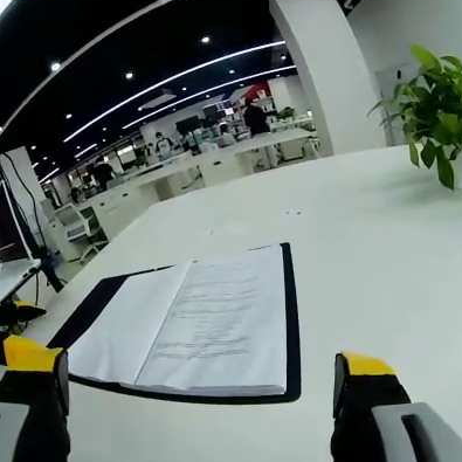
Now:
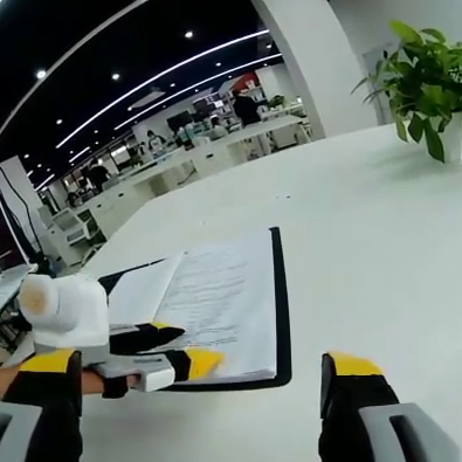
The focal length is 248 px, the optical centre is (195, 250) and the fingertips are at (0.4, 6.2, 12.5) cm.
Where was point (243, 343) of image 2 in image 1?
[253, 355]
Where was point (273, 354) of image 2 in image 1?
[282, 370]
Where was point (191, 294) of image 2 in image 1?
[200, 303]
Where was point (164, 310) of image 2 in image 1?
[172, 318]
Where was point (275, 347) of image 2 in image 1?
[285, 363]
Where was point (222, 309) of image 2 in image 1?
[232, 322]
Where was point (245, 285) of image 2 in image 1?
[255, 300]
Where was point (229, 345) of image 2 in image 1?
[239, 357]
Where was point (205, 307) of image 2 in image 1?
[214, 317]
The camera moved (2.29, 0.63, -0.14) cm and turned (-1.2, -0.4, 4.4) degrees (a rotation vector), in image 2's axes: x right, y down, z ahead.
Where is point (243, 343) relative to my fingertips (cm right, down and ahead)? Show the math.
Same point in image 1: (253, 355)
Lens distortion: too large to triangulate
Depth by eye ≈ 25.4 cm
Right of the camera ≈ 5.2 cm
Down from the camera ≈ 10.1 cm
Offset = (right, down, depth) − fingertips = (5.2, 10.1, 25.4) − (0.4, 6.2, 12.5) = (4.8, 3.9, 12.9) cm
Is that point where the fingertips would close? no
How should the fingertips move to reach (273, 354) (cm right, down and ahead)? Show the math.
Same point in image 1: (282, 370)
Lens distortion: too large to triangulate
Depth by eye ≈ 22.4 cm
Right of the camera ≈ 7.7 cm
Down from the camera ≈ 10.5 cm
Offset = (right, down, depth) − fingertips = (7.7, 10.5, 22.4) − (0.4, 6.2, 12.5) = (7.3, 4.3, 9.9) cm
Is that point where the fingertips would close? no
